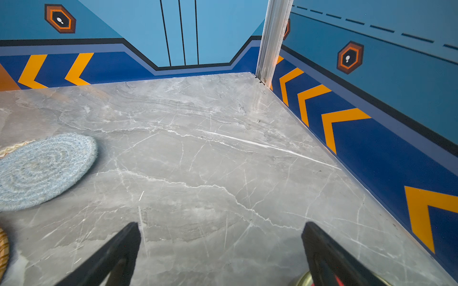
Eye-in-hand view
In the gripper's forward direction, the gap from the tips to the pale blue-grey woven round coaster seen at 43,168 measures 3.9 inches.
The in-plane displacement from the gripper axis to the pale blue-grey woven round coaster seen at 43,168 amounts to 8.5 inches to the left and 1.2 inches down.
